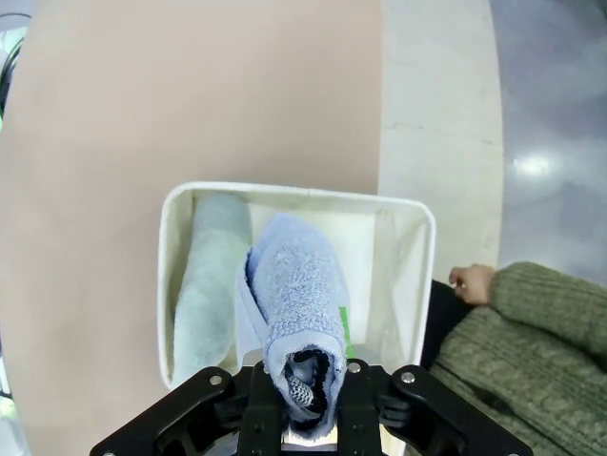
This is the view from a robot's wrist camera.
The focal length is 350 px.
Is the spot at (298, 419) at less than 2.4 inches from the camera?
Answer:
nope
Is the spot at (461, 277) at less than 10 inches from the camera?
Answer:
nope
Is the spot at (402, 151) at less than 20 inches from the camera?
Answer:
nope
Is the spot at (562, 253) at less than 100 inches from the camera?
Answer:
yep
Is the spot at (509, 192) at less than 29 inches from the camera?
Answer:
nope
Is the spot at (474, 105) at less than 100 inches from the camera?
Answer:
yep
